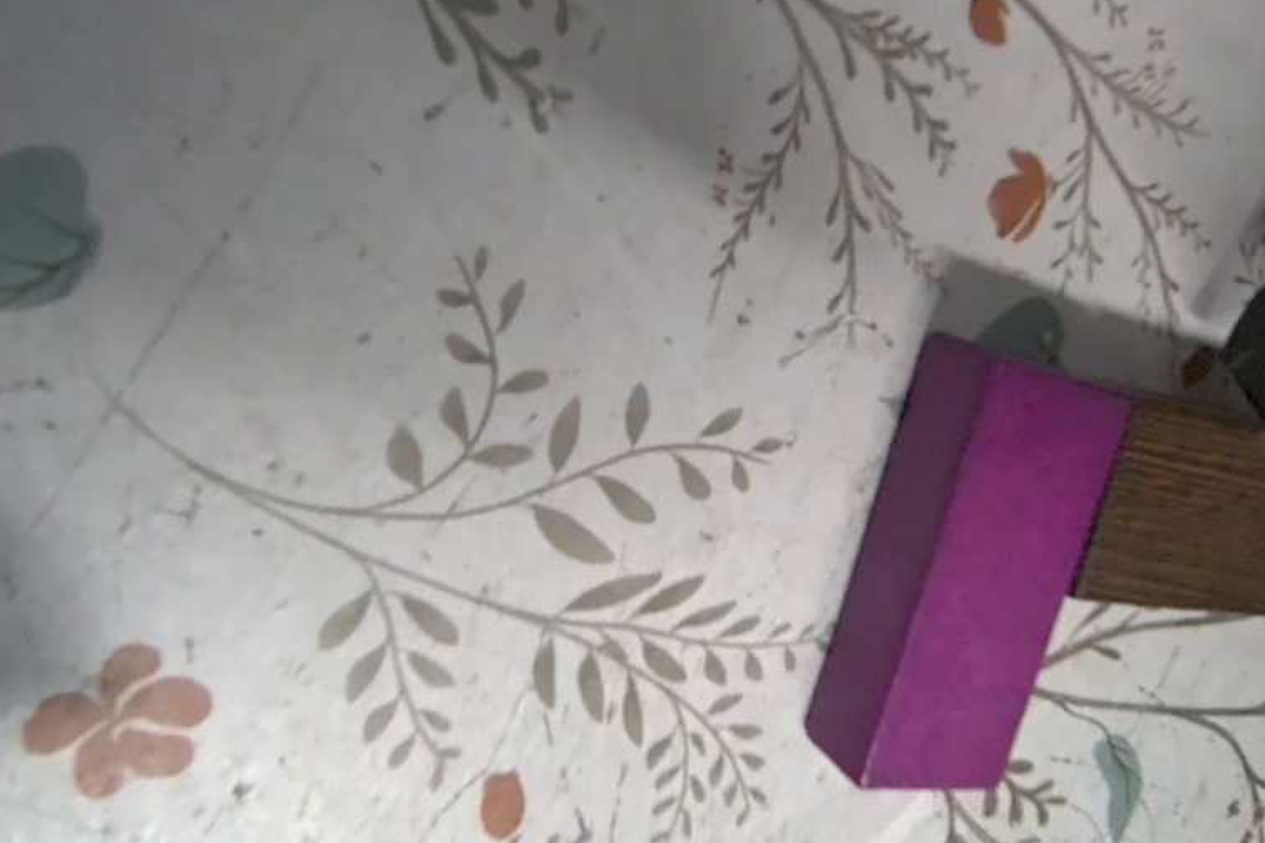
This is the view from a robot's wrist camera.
Determine the length of the purple block at (1001, 464). Round it.
6cm

For a two-finger grasp, how wide is the purple block at (1001, 464)? Round it.
3cm

